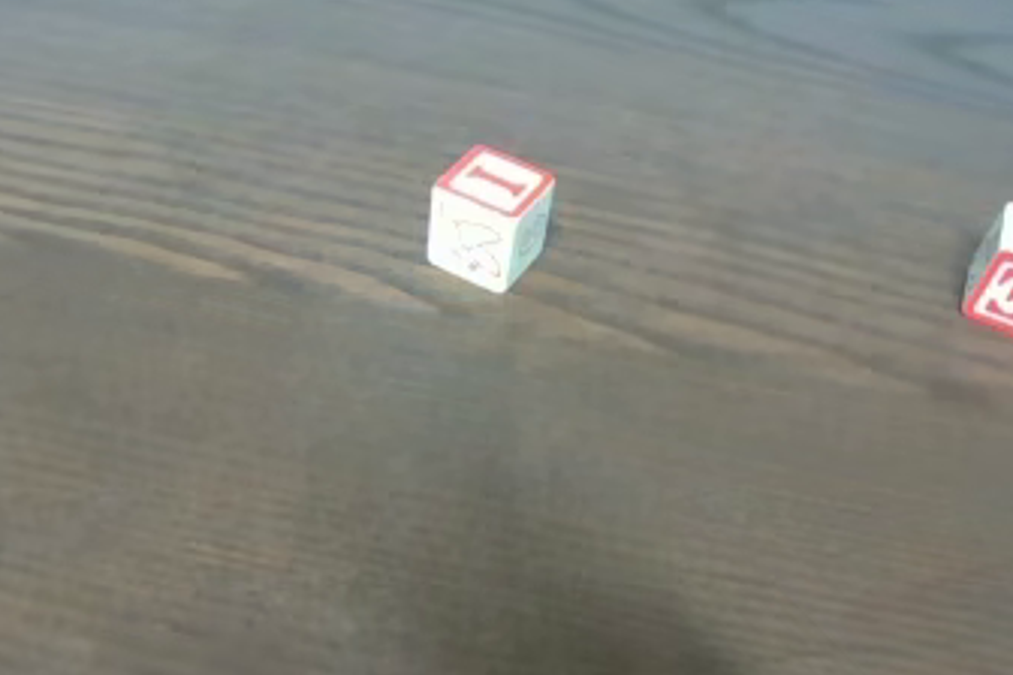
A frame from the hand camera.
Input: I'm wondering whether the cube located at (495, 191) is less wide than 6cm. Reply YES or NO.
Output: YES
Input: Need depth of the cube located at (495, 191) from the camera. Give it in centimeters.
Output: 30.4cm from the camera.
